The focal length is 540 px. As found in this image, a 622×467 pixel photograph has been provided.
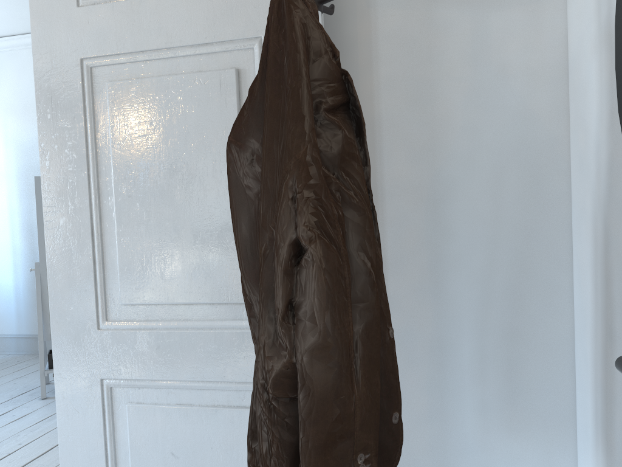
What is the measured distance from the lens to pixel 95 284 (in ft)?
3.99

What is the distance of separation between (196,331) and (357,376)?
56 centimetres

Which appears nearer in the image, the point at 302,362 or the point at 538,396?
the point at 302,362

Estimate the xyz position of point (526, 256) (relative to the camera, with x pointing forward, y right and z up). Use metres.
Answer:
(1.09, 0.44, -0.03)

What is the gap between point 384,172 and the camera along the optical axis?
115 cm

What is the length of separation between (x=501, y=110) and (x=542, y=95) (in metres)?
0.08

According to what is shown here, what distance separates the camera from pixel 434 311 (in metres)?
1.14

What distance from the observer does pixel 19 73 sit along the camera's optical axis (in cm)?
479

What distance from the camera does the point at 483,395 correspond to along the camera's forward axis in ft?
3.70

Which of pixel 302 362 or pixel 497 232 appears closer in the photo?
pixel 302 362

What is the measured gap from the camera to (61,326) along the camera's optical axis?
124 cm

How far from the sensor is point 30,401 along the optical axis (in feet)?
11.6

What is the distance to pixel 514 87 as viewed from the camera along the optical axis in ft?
3.55

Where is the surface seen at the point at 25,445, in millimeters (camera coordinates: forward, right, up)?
(2821, -1494, -1057)

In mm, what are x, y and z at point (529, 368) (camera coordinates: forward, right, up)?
(1105, 448, -256)

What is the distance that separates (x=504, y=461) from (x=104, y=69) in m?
1.20

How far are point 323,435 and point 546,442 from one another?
661mm

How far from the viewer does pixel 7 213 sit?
4891mm

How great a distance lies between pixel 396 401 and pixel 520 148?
0.60 metres

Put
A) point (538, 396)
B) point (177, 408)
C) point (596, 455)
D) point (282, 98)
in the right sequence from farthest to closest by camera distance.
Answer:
point (177, 408) → point (538, 396) → point (596, 455) → point (282, 98)

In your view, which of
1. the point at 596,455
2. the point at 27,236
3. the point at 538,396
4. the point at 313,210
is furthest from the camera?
the point at 27,236

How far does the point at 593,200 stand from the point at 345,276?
511 mm

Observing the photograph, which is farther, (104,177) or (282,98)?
(104,177)
